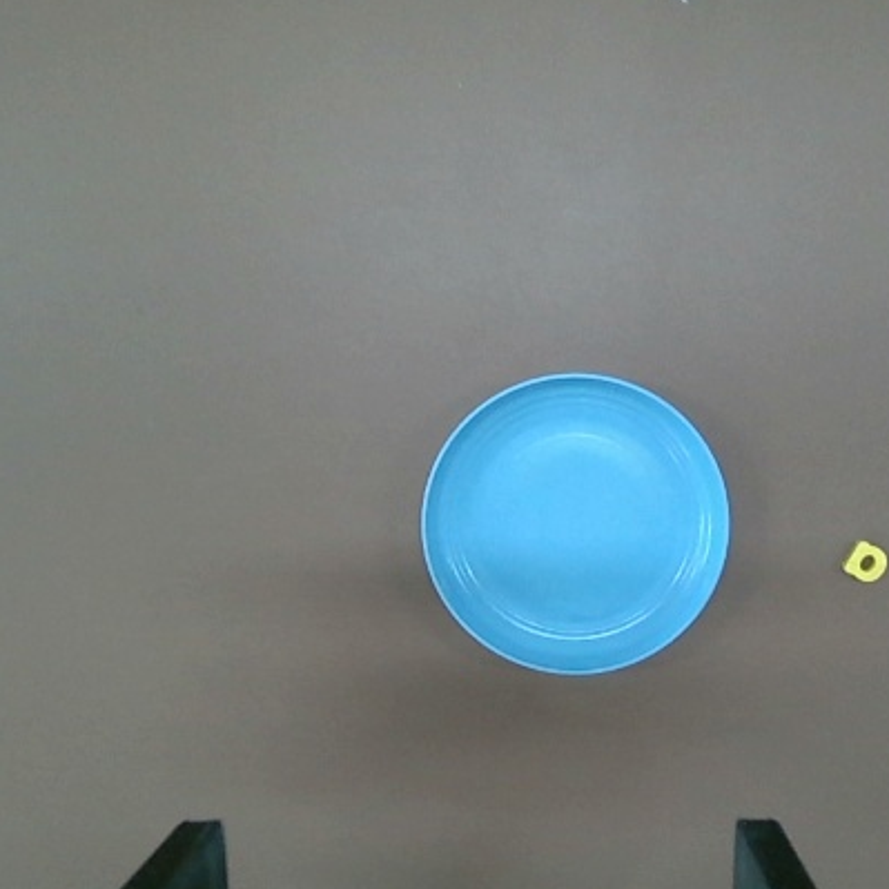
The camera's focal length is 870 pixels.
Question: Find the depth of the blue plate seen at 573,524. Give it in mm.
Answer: 575 millimeters.

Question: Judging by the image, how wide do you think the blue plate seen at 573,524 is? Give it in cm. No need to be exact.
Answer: 20 centimeters.

